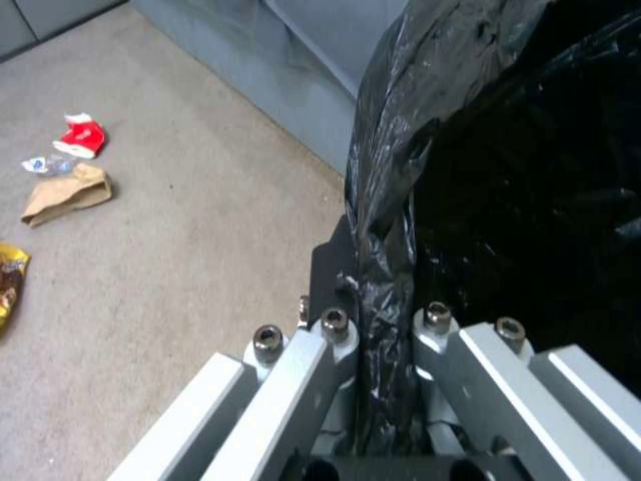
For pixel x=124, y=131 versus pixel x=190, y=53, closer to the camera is pixel x=124, y=131.
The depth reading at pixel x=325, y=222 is 25.1 inches.
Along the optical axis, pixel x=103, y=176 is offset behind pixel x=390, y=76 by 23.9 inches.
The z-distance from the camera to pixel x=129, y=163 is 32.3 inches.
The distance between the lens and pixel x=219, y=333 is 21.5 inches.
